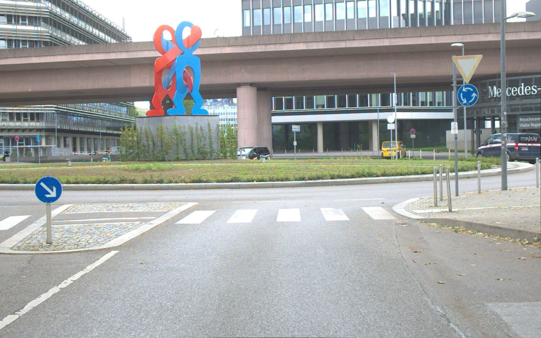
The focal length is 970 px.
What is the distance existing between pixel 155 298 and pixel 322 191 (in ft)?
73.7

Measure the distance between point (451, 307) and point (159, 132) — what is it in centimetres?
4155

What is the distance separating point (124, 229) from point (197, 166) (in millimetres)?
23695

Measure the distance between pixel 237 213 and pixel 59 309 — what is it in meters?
13.3

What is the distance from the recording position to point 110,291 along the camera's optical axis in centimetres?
1028

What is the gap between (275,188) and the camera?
34038 mm

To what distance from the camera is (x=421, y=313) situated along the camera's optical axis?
894 cm

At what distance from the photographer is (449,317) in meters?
8.81

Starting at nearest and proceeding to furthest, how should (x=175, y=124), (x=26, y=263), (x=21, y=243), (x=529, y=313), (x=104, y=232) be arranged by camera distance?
1. (x=529, y=313)
2. (x=26, y=263)
3. (x=21, y=243)
4. (x=104, y=232)
5. (x=175, y=124)

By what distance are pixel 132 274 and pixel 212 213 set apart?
34.8 ft

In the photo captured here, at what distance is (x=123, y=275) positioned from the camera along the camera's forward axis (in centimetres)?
1156

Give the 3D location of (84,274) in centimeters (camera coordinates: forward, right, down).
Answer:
(1158, -220, 130)

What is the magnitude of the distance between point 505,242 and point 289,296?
6.05m

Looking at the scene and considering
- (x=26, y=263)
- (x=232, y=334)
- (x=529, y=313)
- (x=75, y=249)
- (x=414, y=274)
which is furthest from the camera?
(x=75, y=249)

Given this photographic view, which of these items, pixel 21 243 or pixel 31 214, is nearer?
pixel 21 243

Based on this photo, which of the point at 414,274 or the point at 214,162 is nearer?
the point at 414,274

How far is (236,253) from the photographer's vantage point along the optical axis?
542 inches

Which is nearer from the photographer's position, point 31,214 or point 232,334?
point 232,334

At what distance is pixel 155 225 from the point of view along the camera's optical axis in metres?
18.4

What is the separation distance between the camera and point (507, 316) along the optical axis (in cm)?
865

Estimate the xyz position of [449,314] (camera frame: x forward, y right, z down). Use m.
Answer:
(8.96, 1.68, 1.37)

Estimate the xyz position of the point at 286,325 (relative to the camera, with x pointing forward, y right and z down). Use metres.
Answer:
(8.32, 0.16, 1.37)

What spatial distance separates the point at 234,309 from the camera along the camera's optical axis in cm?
918
